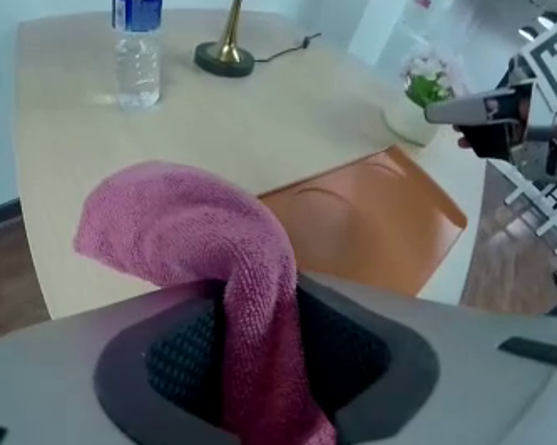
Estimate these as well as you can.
From the lens, the surface at (209, 97) is about thirty-eight centimetres away.
Comparing the surface at (457, 161) with the surface at (153, 153), the object at greater depth is the surface at (457, 161).
The depth of the surface at (164, 255) is eleven centimetres.
A straight line from the surface at (405, 183) to the surface at (209, 97) would be thirty-three centimetres long.
The range from the camera to the surface at (179, 30) is forty-nine centimetres.
The surface at (405, 183) lies at roughly twenty-nine centimetres from the camera.
Relative to the camera, the surface at (35, 49) sits at a depth of twenty-nine centimetres.
